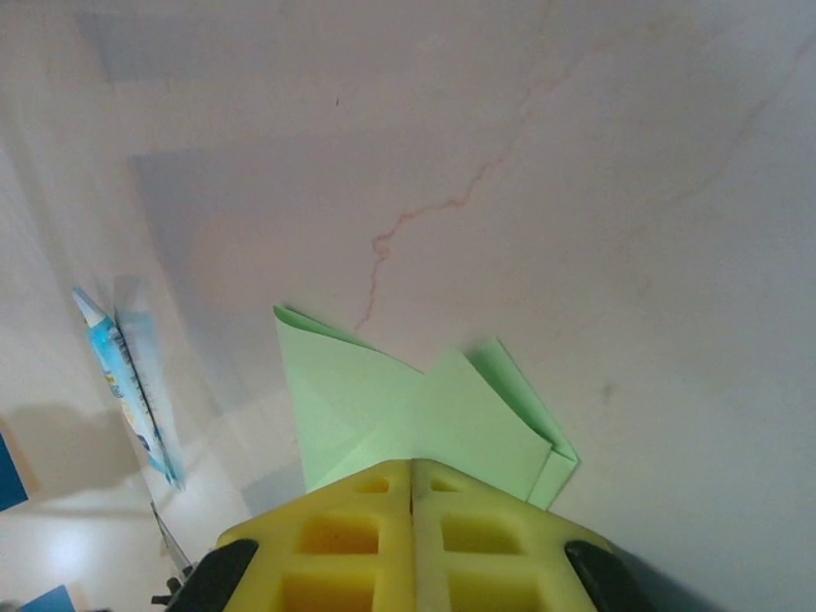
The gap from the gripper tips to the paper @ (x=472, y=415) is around 2.6 cm.
